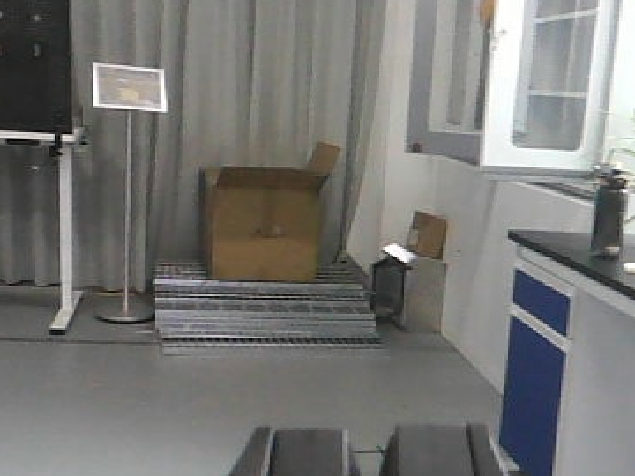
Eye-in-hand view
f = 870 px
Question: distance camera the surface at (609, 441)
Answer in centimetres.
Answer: Approximately 221.5 cm

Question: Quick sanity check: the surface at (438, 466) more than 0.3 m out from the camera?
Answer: Nope

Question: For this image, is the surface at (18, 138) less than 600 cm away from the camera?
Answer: Yep

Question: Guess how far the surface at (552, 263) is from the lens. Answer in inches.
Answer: Approximately 88.4 in

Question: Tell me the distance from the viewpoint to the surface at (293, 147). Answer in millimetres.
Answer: Approximately 4481 mm

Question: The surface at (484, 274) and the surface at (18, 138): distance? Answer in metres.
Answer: Approximately 1.956 m

